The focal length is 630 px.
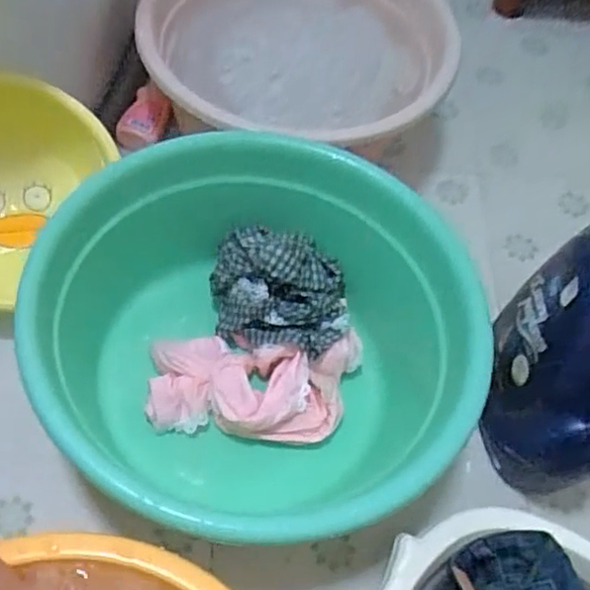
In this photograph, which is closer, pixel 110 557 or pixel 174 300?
pixel 110 557

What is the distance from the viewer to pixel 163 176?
0.62 m

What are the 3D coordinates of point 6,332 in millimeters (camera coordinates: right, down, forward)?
(-318, 40, 655)

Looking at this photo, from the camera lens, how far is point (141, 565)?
1.346 feet

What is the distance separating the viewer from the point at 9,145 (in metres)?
0.65

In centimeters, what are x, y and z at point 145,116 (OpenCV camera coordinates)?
(-18.8, -21.8, 78.4)

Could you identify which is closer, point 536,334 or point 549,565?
point 549,565

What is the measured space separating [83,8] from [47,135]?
297 mm

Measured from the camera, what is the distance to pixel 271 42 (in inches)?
31.46

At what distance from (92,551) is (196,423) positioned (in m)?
0.20

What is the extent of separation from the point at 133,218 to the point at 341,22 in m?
0.39

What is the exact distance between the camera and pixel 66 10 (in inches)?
33.76

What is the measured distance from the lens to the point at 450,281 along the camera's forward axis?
56.4 centimetres

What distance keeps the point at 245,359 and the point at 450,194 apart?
1.204ft

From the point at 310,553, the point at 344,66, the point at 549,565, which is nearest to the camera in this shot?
the point at 549,565

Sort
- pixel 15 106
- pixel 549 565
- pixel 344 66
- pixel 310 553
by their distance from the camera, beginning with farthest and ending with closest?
pixel 344 66 > pixel 15 106 > pixel 310 553 > pixel 549 565

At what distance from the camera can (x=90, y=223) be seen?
557mm

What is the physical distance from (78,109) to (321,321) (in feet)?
1.06

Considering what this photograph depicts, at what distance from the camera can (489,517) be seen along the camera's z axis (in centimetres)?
51.7

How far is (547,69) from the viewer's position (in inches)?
39.47

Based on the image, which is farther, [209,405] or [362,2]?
[362,2]

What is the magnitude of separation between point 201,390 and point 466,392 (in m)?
0.25

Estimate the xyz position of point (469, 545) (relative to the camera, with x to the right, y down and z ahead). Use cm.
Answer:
(14.0, 20.5, 51.6)
